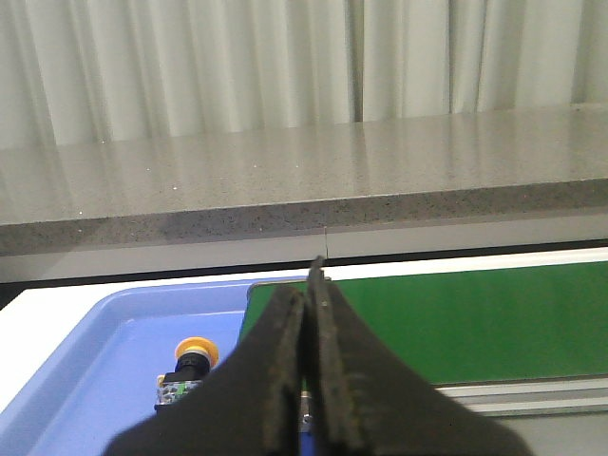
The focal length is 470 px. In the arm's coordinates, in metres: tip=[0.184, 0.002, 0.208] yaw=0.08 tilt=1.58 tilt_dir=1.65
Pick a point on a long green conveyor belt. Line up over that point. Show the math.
Long green conveyor belt: at (520, 323)
Spot straight below the gripper: below the image
Gap right in the image ~ 0.154 m
Gap up in the image ~ 0.195 m
Image right, in the arm's axes = (cos(yaw), sin(yaw)) = (cos(0.08), sin(0.08)) = (0.997, 0.080)
Image up, in the arm's axes = (-sin(yaw), cos(yaw)) = (-0.080, 0.997)
Move = gap right * image right + gap up * image up = 0.154 * (0.997, 0.080) + 0.195 * (-0.080, 0.997) = (0.138, 0.207) m
Goal = tip + move = (0.184, 0.002) + (0.138, 0.207) = (0.322, 0.209) m
Length of the move = sqrt(0.138**2 + 0.207**2) = 0.249 m
Lined up to begin with (within 0.02 m)? 0.249 >= 0.02, so no
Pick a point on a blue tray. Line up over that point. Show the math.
Blue tray: at (93, 389)
Spot straight below the gripper: below the image
Gap right in the image ~ -0.194 m
Gap up in the image ~ 0.245 m
Image right, in the arm's axes = (cos(yaw), sin(yaw)) = (cos(0.08), sin(0.08)) = (0.997, 0.080)
Image up, in the arm's axes = (-sin(yaw), cos(yaw)) = (-0.080, 0.997)
Move = gap right * image right + gap up * image up = -0.194 * (0.997, 0.080) + 0.245 * (-0.080, 0.997) = (-0.213, 0.229) m
Goal = tip + move = (0.184, 0.002) + (-0.213, 0.229) = (-0.029, 0.231) m
Length of the move = sqrt((-0.213)**2 + 0.229**2) = 0.313 m
Lined up to begin with (within 0.02 m)? 0.313 >= 0.02, so no
